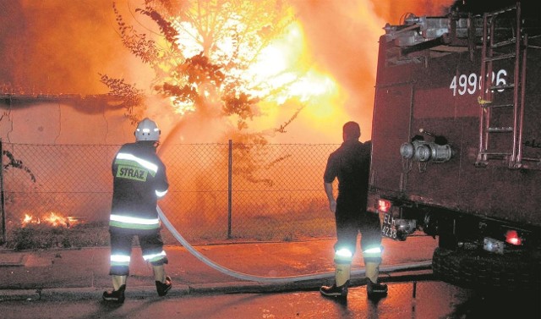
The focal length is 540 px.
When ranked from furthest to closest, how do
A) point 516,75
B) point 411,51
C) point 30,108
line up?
point 30,108 > point 411,51 > point 516,75

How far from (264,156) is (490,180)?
24.4 ft

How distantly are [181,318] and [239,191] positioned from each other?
19.7ft

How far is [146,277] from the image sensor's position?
609 centimetres

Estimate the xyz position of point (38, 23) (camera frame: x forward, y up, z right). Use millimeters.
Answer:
(21219, 5318, -9067)

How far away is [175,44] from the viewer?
10695mm

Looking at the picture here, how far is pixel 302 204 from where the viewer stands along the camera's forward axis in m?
11.4

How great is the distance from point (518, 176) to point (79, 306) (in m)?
4.17

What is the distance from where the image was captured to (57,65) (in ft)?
66.0

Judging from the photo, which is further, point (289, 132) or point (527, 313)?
point (289, 132)

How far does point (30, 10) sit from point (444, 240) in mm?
20648

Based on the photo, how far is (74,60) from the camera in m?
19.0

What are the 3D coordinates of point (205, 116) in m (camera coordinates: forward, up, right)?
(11.25, 0.89, -1.34)

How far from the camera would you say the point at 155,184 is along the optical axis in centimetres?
543

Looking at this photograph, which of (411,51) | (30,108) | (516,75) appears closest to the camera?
(516,75)

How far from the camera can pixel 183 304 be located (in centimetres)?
550

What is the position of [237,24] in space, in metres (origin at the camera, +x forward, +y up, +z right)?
(11.55, 2.88, -0.69)

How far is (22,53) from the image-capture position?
70.7 ft

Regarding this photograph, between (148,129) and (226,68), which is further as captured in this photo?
(226,68)

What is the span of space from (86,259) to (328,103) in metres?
6.98

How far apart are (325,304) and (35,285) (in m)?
3.04

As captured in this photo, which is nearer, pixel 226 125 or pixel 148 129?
pixel 148 129

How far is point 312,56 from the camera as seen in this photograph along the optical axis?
12.2 m
